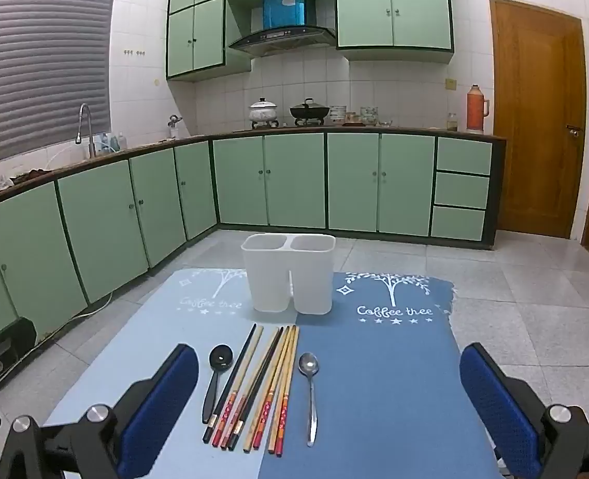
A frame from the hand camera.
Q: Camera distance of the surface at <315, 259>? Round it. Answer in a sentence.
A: Its depth is about 49 cm.
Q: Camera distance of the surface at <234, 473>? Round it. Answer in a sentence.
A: Its depth is about 26 cm.
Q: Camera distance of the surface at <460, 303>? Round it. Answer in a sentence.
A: Its depth is about 137 cm.
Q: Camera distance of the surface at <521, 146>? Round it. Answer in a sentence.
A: Its depth is about 200 cm.
